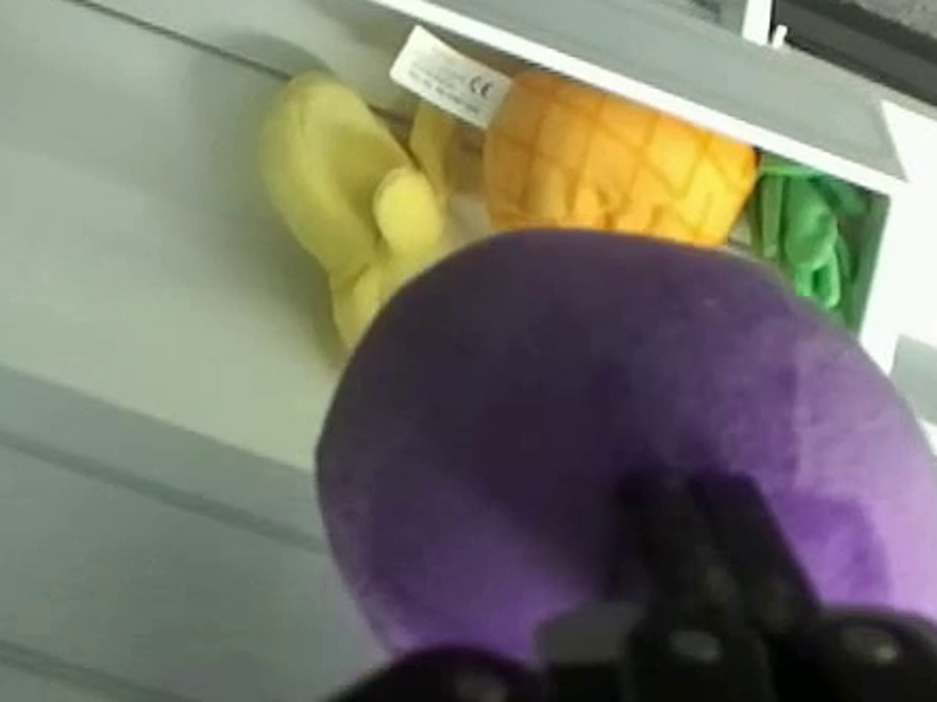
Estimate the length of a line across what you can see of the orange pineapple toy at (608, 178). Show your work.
Actual size ≈ 9.6 cm
Opposite edges: (485, 137), (734, 220)
Size in pixels = √((734 − 485)² + (220 − 137)²) = 262 px
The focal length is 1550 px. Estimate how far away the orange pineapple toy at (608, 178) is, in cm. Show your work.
Depth = focal length × actual size ÷ size in pixels = 1550 × 9.6 ÷ 262 = 56.8 cm
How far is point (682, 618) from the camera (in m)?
0.131
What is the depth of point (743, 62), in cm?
56.1
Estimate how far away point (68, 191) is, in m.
0.643
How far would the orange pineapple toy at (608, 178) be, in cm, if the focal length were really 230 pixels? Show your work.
Depth = focal length × actual size ÷ size in pixels = 230 × 9.6 ÷ 262 = 8.4 cm
